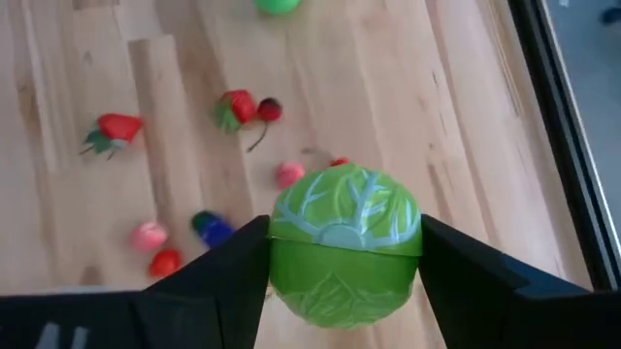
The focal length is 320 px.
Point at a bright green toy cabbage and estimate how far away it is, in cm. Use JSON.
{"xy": [343, 245], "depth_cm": 8.3}
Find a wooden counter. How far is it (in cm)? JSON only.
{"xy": [418, 107], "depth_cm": 32.3}
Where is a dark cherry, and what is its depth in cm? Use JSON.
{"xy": [269, 111], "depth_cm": 29.4}
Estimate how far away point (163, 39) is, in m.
0.307
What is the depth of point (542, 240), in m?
0.320
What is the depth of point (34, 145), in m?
0.285
